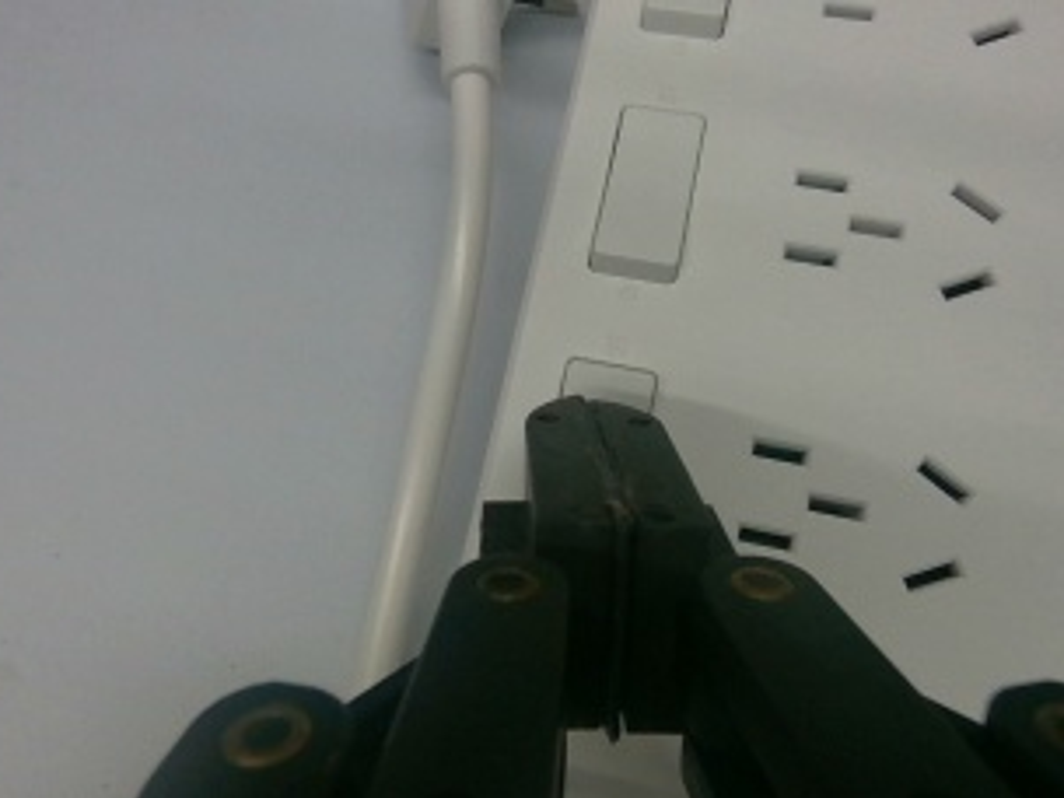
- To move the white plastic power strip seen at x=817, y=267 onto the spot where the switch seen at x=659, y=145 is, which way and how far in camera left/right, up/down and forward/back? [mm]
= 23 to the left; 21 up; 6 forward
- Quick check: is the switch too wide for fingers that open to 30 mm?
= no
